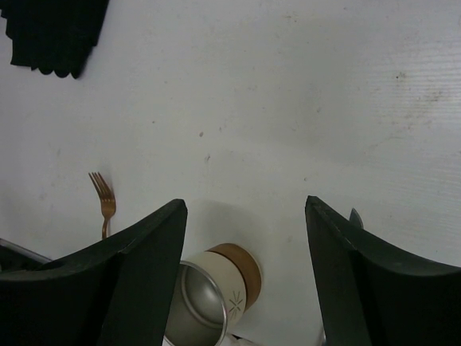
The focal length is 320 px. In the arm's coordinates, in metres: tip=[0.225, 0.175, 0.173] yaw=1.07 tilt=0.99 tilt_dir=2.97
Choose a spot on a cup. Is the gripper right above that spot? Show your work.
Cup: pixel (218, 284)
Going straight down, the gripper lands at: (325, 189)
Offset right in the picture ≈ -0.065 m
Offset up in the picture ≈ -0.070 m
Picture right, in the arm's axes = (cos(yaw), sin(yaw)) = (cos(1.07), sin(1.07)) = (0.480, 0.877)
Picture up, in the arm's axes = (-sin(yaw), cos(yaw)) = (-0.877, 0.480)
Move = offset right × picture right + offset up × picture up = -0.065 × (0.480, 0.877) + (-0.070) × (-0.877, 0.480) = (0.030, -0.091) m
Target = tip + move = (0.225, 0.175) + (0.030, -0.091) = (0.255, 0.084) m
Distance to move = √(0.030² + (-0.091)²) = 0.096 m
Lined up (within 0.02 m)? 0.096 ≥ 0.02, so no
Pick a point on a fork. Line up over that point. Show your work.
Fork: pixel (108, 206)
Going straight down, the gripper lands at: (325, 189)
Offset right in the picture ≈ -0.279 m
Offset up in the picture ≈ -0.025 m
Picture right, in the arm's axes = (cos(yaw), sin(yaw)) = (cos(1.07), sin(1.07)) = (0.480, 0.877)
Picture up, in the arm's axes = (-sin(yaw), cos(yaw)) = (-0.877, 0.480)
Move = offset right × picture right + offset up × picture up = -0.279 × (0.480, 0.877) + (-0.025) × (-0.877, 0.480) = (-0.112, -0.257) m
Target = tip + move = (0.225, 0.175) + (-0.112, -0.257) = (0.113, -0.082) m
Distance to move = √((-0.112)² + (-0.257)²) = 0.280 m
Already lined up (within 0.02 m)? 0.280 ≥ 0.02, so no
